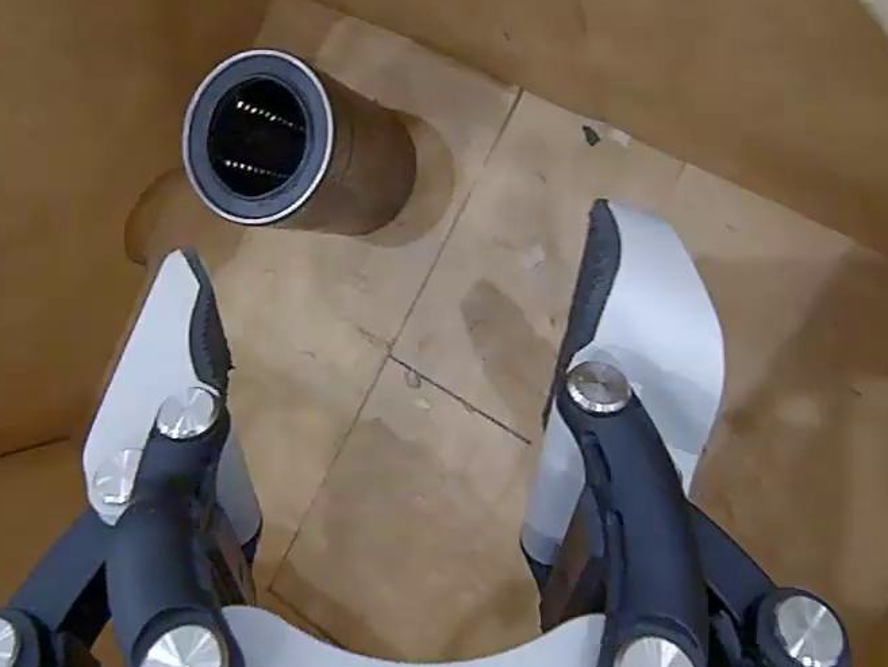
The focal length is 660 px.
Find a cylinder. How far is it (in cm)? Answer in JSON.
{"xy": [256, 122], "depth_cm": 20.2}
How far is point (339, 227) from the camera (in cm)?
22.6
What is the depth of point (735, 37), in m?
0.110
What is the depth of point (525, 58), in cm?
19.5
